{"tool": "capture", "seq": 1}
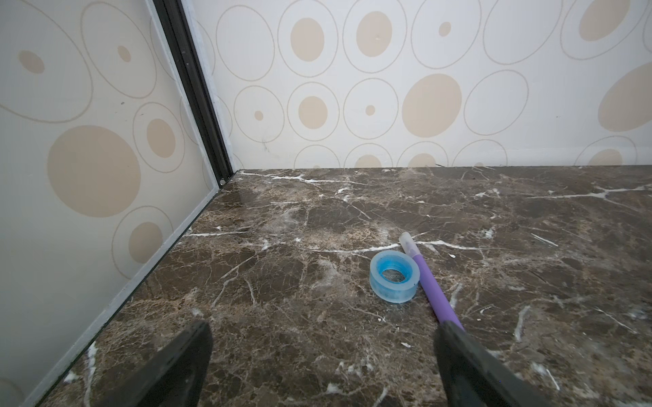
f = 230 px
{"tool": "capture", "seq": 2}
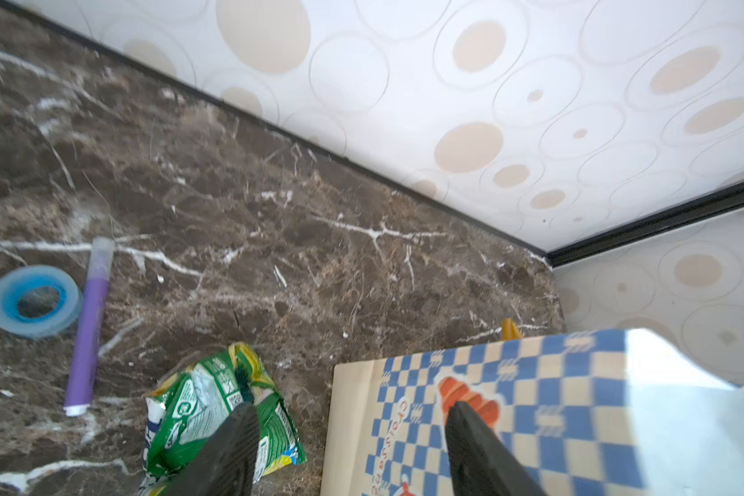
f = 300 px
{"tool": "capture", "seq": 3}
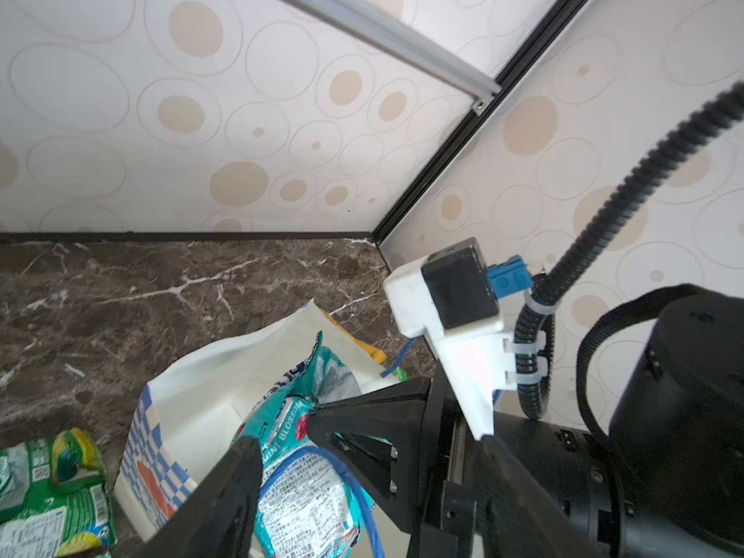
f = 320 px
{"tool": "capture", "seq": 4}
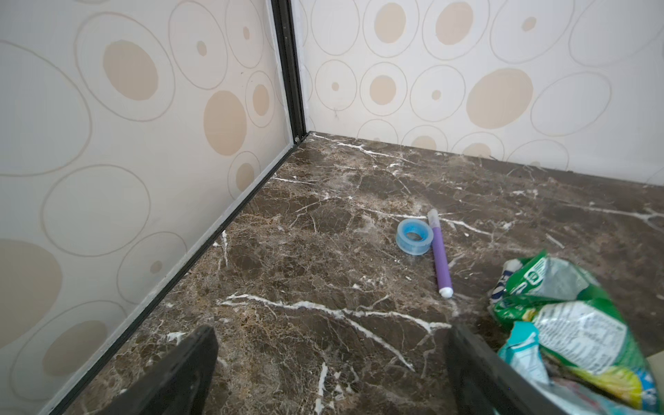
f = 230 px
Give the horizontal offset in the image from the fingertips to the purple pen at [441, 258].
Close to 5.9 inches right.
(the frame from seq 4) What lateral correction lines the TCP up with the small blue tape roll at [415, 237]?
It comes to 5.2 inches right.
